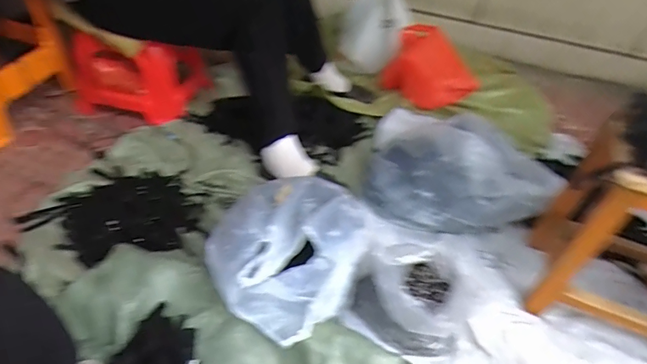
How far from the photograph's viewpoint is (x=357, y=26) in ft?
4.651

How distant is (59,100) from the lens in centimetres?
115.3

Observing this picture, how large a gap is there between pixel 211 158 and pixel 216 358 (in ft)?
1.752

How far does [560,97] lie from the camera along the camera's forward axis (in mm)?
1522

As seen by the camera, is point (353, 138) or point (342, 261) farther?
point (353, 138)

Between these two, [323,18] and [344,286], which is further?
[323,18]

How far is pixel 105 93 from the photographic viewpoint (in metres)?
1.197

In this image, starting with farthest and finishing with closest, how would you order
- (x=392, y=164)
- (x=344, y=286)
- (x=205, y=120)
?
1. (x=205, y=120)
2. (x=392, y=164)
3. (x=344, y=286)

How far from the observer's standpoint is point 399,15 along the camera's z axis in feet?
4.665

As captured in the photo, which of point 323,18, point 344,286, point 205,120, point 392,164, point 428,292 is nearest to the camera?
point 344,286

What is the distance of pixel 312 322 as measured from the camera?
2.395ft

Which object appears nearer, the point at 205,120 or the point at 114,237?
the point at 114,237

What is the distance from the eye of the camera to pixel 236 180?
1.066 m

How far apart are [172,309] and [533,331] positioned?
0.689 meters

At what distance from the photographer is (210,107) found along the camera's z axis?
4.057ft

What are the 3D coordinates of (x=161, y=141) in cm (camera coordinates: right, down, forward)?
(-43.1, -10.9, 115.2)

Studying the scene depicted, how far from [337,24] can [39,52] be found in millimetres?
915

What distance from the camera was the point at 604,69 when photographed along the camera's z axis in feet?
4.767

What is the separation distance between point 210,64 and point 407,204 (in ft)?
2.477

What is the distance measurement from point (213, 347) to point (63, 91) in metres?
0.834

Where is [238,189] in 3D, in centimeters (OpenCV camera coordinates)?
(-20.7, 1.8, 105.3)

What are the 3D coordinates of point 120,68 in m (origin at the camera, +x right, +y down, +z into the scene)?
(-0.540, -0.302, 1.152)

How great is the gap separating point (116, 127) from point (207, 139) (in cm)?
24.4
